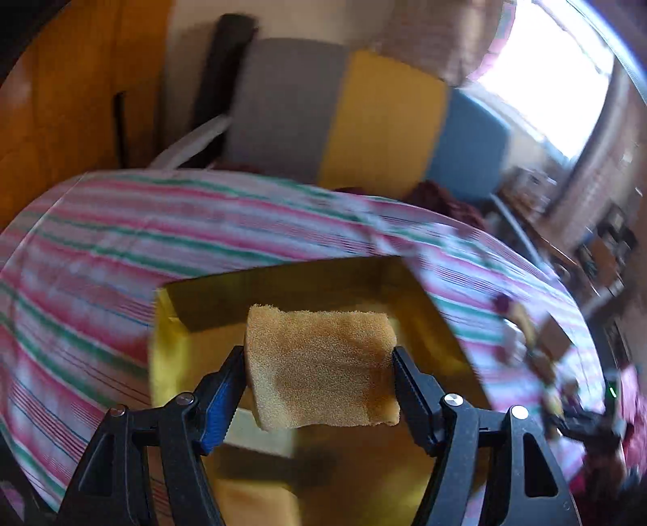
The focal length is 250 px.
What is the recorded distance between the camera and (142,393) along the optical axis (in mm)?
174

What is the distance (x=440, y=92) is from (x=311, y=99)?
1.602 ft

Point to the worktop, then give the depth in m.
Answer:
[121, 259], 0.256 m

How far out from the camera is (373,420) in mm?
104

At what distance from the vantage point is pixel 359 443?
0.632 ft

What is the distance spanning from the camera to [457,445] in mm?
48

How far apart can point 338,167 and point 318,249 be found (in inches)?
24.35

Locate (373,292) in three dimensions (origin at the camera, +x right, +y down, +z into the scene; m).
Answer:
(0.070, 0.013, 0.310)

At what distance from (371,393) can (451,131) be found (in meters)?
0.993

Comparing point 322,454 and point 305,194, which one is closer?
point 322,454

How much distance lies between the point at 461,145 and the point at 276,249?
88.4 cm

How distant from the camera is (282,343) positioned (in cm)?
10.7

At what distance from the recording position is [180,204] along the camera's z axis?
0.342m

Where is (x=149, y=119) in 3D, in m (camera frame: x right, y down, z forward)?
(-0.786, -0.759, 0.768)

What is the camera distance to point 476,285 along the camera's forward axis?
15.23 inches

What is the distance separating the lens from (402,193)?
2.885 ft

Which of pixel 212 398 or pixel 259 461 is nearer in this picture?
pixel 212 398

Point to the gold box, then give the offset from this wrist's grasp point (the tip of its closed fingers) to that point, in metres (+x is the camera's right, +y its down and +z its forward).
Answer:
(440, 323), offset (0.133, 0.010, 0.113)

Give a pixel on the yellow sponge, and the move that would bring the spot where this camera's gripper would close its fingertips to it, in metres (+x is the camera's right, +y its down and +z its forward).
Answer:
(321,366), offset (0.002, 0.003, -0.024)

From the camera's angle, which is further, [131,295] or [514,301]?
[514,301]
